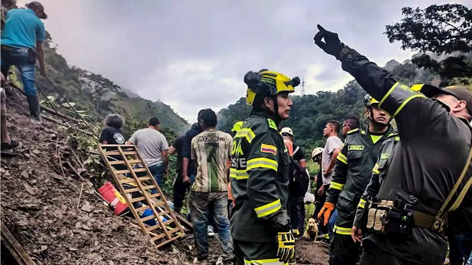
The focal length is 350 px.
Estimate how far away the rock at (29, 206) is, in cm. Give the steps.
Edge pixels: (19, 206), (40, 207)
Real size ≈ 22.8 cm
Apparent size = √((40 - 19)² + (207 - 206)²) = 21 px
Distance = focal length × real size / apparent size = 350 × 22.8 / 21 = 380.0 cm
